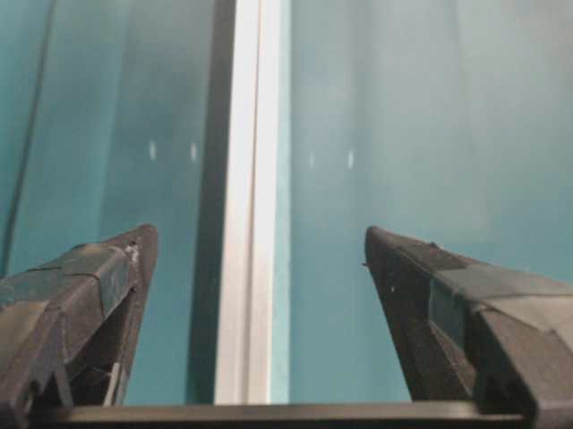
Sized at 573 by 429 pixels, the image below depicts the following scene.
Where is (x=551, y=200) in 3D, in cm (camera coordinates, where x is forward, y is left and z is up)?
(42.5, -20.6, 0.8)

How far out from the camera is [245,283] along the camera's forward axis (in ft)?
1.259

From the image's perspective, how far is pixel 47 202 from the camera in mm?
400

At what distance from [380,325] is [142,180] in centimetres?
19.6

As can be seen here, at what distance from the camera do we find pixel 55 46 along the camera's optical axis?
18.19 inches

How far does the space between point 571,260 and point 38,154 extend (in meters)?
0.394

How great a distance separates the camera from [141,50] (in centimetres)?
46.5

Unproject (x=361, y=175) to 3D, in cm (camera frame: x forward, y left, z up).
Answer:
(42.9, -6.4, 2.7)

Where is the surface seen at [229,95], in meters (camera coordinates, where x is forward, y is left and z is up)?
(0.451, 0.037, 0.092)

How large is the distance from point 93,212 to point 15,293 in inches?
12.45

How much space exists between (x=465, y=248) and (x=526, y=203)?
65 millimetres

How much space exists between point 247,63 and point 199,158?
0.294 feet

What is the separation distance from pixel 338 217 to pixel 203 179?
102 mm

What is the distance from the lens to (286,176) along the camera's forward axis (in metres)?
0.428

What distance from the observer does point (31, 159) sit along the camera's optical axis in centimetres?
41.5

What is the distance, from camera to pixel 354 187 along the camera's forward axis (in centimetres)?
42.4

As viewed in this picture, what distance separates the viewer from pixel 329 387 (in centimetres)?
36.7

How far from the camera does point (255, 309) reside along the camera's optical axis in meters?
0.377
